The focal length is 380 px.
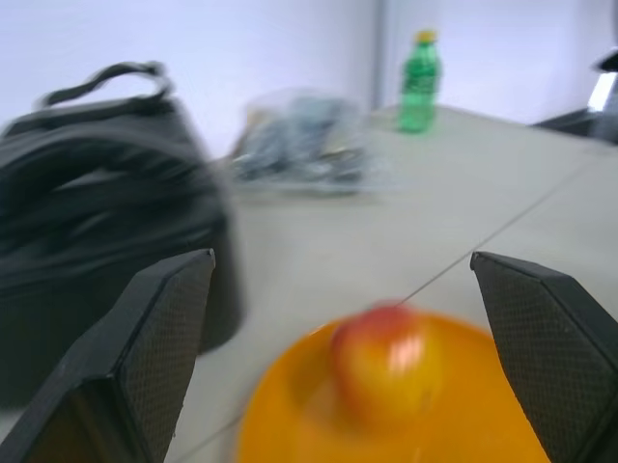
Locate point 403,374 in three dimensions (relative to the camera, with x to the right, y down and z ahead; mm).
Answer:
(54, 81, 217)

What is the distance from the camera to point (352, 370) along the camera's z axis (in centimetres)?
22.2

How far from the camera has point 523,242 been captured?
406 mm

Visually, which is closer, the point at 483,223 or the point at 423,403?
the point at 423,403

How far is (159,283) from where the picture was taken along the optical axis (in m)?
0.074

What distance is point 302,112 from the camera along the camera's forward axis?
1.832 ft

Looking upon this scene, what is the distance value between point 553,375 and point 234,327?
26.7 cm

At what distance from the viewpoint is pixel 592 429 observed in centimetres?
6.1

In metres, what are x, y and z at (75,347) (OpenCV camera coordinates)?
(-0.038, 0.019, 0.062)

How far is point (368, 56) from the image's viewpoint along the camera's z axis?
0.793 meters

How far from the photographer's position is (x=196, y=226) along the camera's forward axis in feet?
0.835

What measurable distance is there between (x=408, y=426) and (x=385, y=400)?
3.4 centimetres

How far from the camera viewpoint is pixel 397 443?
226 mm

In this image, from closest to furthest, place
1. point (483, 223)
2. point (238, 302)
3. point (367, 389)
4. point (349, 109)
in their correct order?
point (367, 389) < point (238, 302) < point (483, 223) < point (349, 109)

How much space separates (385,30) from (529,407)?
859 millimetres

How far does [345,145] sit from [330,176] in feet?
0.151

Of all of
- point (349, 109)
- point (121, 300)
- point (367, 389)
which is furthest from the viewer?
point (349, 109)

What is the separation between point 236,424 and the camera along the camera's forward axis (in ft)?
0.803

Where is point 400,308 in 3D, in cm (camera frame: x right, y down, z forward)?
(6.0, 4.9, 25.0)

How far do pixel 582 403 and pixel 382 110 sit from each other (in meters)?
0.839

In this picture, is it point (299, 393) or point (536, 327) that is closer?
point (536, 327)

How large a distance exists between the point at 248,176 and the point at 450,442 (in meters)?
0.375
